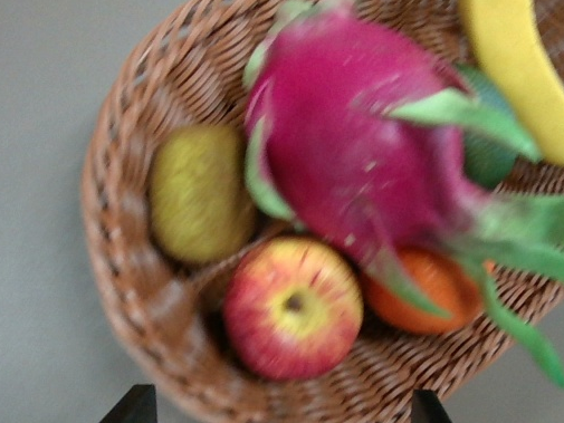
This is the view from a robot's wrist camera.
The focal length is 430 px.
Would the basket located at (180, 78) get closer to the centre if the camera's view shifted right?
Answer: no
To nest the apple located at (292, 311) onto the banana located at (498, 17), which horizontal direction must the apple located at (292, 311) move as the camera sees it: right or left?
Answer: right
If I poke the left side of the banana located at (498, 17), as seen in the image, does it move closer to the apple located at (292, 311)?
Answer: no
Camera's-eye view: which sideways move, right or left, would carry the gripper clear of the orange fruit located at (440, 278)?
Answer: left
